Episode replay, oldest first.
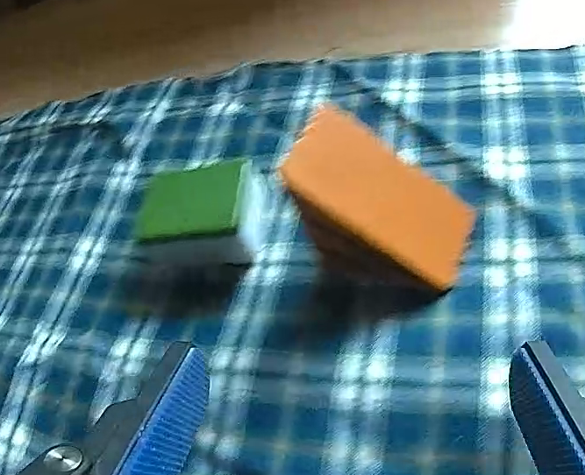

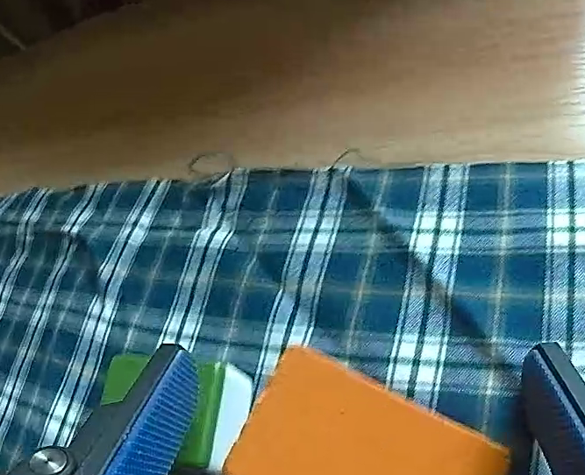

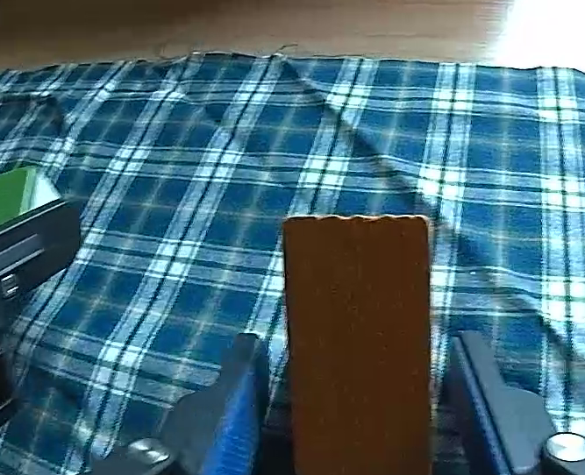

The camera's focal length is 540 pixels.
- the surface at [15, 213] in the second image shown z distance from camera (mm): 246
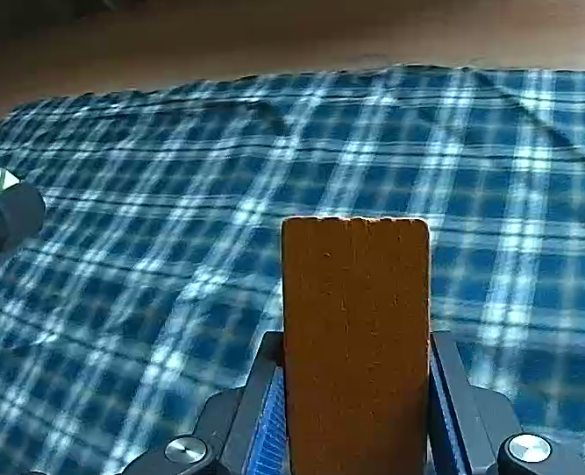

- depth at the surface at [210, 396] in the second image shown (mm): 125
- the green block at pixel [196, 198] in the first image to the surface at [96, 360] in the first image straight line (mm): 64
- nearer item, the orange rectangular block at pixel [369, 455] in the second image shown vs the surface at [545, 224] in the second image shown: orange rectangular block at pixel [369, 455] in the second image shown
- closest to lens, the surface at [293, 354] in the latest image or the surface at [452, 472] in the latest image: surface at [452, 472] in the latest image
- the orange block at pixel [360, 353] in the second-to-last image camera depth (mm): 104
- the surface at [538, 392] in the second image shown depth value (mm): 100
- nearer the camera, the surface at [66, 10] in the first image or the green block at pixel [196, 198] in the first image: green block at pixel [196, 198] in the first image
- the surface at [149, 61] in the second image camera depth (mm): 281
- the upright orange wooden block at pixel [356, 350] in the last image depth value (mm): 104
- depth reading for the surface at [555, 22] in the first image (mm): 205
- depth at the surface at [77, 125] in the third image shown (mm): 214
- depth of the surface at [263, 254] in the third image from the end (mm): 168
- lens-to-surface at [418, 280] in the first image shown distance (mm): 149
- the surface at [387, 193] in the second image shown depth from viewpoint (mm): 161
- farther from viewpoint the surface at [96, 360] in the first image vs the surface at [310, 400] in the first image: surface at [96, 360] in the first image
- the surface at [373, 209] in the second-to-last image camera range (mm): 159
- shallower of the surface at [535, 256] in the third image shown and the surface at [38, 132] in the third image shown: surface at [535, 256] in the third image shown
